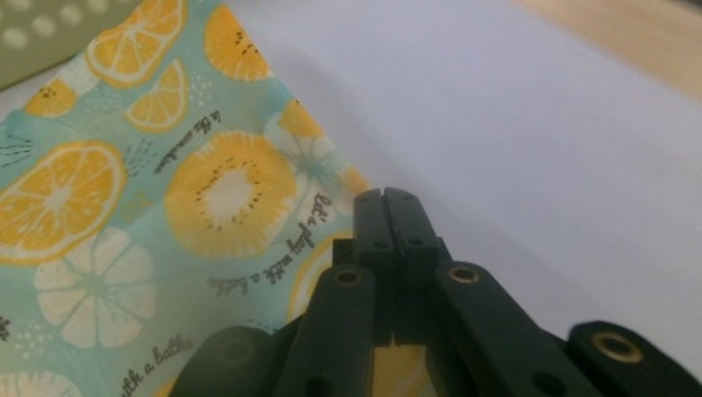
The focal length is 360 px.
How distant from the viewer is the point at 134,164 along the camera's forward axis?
0.14 m

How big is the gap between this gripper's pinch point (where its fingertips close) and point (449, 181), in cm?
4.8

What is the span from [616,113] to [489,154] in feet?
0.20

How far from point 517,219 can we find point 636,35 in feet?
0.41

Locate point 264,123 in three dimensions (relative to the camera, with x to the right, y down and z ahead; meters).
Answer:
(-0.033, -0.029, 0.139)

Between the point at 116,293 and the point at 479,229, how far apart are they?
122 mm

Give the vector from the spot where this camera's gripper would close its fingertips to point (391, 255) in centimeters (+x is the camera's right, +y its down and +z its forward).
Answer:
(0.0, 0.4, -3.3)

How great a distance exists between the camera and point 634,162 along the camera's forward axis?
0.14 meters

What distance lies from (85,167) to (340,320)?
0.14 metres

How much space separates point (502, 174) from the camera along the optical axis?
0.475 ft

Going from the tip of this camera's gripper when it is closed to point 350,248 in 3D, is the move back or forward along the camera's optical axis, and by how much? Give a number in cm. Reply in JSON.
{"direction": "back", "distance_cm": 2.6}

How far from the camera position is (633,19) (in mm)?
181

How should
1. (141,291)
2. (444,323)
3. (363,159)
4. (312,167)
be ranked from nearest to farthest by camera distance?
(444,323) < (141,291) < (312,167) < (363,159)

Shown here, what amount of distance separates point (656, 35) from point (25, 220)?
0.28 meters

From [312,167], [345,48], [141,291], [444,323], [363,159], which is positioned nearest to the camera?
[444,323]

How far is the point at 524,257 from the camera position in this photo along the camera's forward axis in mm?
127

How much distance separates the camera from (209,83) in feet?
0.50

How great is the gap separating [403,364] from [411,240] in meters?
0.03

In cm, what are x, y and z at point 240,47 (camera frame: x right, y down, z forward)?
(-4.7, -6.5, 15.3)

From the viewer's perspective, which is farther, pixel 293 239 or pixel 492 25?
pixel 492 25

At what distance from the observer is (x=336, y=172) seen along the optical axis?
0.12m

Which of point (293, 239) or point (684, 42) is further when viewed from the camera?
point (684, 42)

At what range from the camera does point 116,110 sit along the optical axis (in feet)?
0.52

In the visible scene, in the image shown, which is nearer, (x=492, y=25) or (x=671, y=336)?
(x=671, y=336)

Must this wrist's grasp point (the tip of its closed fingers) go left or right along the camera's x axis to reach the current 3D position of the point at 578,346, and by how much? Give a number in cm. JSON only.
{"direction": "right", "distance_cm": 2.7}

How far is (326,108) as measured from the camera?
17.0 centimetres

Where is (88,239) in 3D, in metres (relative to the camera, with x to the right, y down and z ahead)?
(-0.089, 0.013, 0.121)
